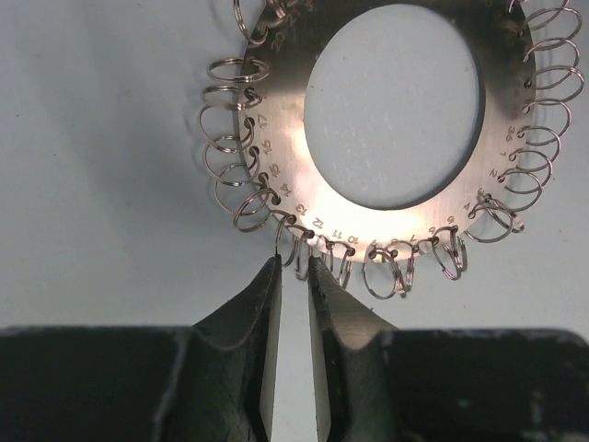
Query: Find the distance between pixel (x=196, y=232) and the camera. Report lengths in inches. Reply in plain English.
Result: The z-distance from the camera to pixel (x=196, y=232) is 6.1 in.
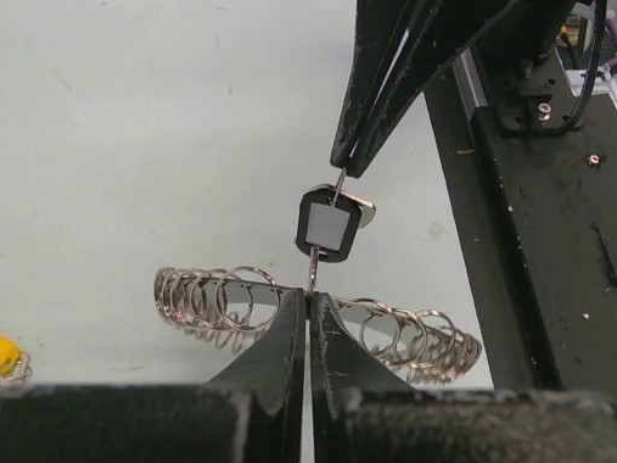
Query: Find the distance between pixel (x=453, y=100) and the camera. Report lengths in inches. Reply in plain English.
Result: The z-distance from the camera to pixel (x=453, y=100) is 16.6 in.
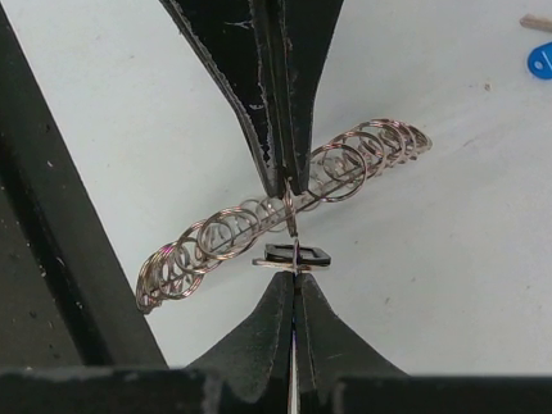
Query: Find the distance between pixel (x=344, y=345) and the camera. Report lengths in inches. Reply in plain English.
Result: The z-distance from the camera to pixel (x=344, y=345) is 3.5 in.
